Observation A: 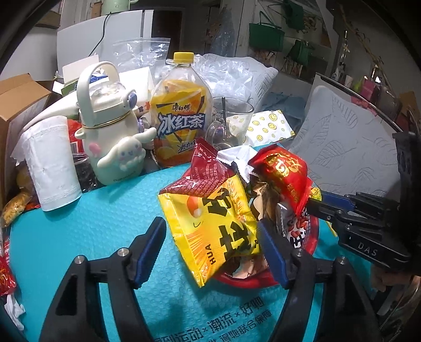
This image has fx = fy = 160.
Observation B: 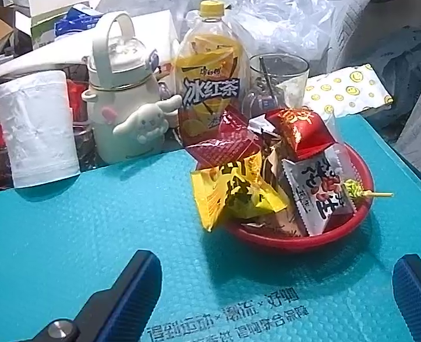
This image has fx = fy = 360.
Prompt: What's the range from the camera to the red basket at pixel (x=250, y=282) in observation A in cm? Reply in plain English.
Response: Its depth is about 11.7 centimeters.

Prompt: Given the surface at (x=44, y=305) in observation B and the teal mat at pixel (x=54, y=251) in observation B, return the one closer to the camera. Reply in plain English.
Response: That's the surface at (x=44, y=305) in observation B.

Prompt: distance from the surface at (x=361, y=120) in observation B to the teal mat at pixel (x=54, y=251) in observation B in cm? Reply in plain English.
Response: Best guess: 45.3 centimeters.

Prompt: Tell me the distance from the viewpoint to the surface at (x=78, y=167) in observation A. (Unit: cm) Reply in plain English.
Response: I'd say 21.0 centimeters.

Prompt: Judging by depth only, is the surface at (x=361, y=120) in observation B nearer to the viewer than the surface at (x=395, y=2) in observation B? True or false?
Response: true

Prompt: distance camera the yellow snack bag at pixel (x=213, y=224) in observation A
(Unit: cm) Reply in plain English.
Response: I'd say 11.8 centimeters.

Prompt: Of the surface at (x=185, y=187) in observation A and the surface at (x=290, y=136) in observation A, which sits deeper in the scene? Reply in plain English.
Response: Looks like the surface at (x=290, y=136) in observation A.

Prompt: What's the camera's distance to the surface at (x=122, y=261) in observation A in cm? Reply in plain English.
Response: Estimated at 6.4 centimeters.

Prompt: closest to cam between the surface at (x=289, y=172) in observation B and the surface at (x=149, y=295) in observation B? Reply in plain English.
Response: That would be the surface at (x=149, y=295) in observation B.

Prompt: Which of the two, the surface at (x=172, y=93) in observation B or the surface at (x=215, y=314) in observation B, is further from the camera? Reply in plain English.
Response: The surface at (x=172, y=93) in observation B sits farther back.

